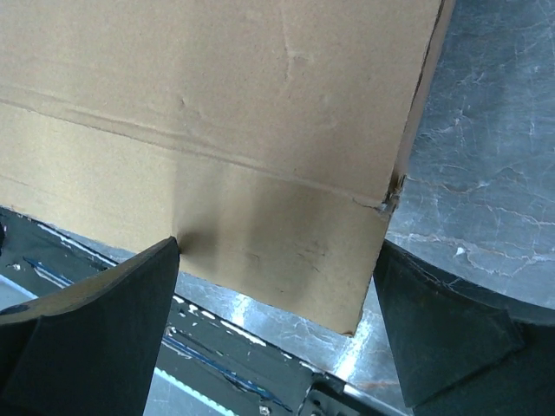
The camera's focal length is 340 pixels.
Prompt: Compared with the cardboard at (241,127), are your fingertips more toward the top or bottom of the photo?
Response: The fingertips are nearer the bottom of the photo than the cardboard at (241,127).

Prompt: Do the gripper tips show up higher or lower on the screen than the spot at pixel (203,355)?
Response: The gripper tips are higher in the photo.

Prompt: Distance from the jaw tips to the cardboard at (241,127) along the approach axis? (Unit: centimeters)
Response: Estimated 1.6 centimeters.

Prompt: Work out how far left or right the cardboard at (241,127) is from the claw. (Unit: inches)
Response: Maybe 0.4 inches to the left.

